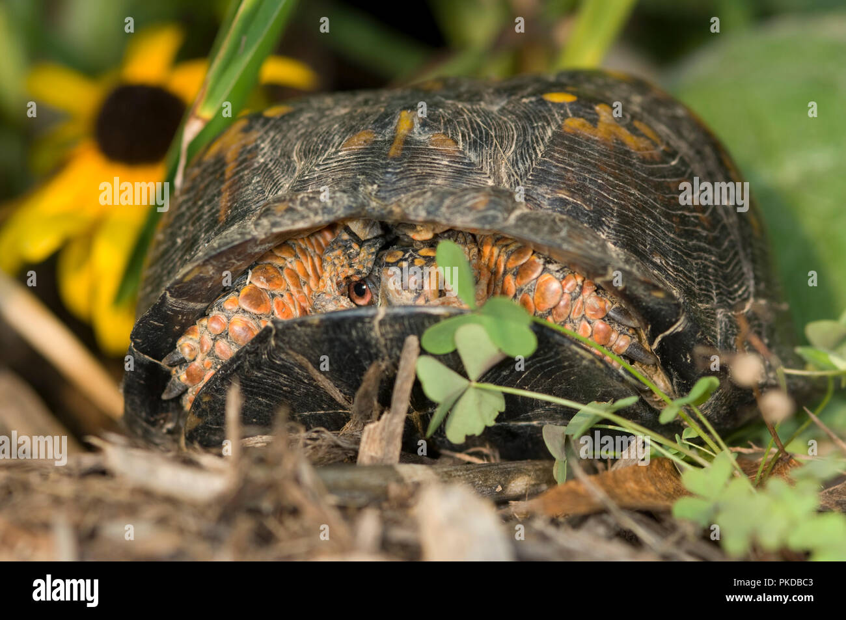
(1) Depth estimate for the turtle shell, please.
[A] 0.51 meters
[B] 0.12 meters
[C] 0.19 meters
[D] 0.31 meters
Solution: [C] 0.19 meters
